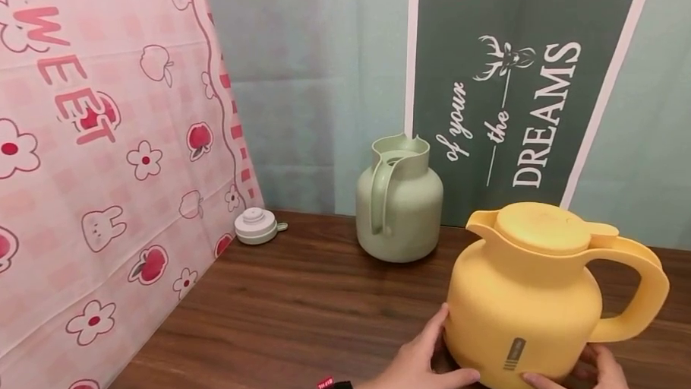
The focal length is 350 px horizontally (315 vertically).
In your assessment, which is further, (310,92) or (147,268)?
(310,92)

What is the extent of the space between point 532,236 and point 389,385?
226 mm

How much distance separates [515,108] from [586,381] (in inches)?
17.77

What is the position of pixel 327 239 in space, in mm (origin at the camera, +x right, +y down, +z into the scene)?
(-39, 108, 760)

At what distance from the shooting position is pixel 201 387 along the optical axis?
0.482 meters

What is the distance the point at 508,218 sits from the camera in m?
0.382

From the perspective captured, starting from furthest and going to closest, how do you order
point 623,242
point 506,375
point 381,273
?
1. point 381,273
2. point 506,375
3. point 623,242

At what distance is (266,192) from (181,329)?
372mm

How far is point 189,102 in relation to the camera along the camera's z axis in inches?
22.89

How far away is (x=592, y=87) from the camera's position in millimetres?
565

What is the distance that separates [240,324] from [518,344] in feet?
1.331

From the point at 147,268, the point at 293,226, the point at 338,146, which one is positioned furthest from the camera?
the point at 293,226

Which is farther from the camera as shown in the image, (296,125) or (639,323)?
(296,125)

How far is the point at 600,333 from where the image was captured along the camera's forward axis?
1.341 ft

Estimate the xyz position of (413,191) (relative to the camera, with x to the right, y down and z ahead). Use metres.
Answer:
(0.114, -0.005, 0.590)

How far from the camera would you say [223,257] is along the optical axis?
0.721m

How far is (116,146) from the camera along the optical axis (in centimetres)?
47.0

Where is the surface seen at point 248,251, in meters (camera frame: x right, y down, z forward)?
(-0.204, 0.134, 0.738)

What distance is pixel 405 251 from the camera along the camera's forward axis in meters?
0.639

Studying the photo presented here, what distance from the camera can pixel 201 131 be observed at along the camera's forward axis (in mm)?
621

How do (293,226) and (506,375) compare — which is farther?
(293,226)

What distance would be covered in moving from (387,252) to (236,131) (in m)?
0.409

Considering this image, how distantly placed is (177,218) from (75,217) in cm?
18.0
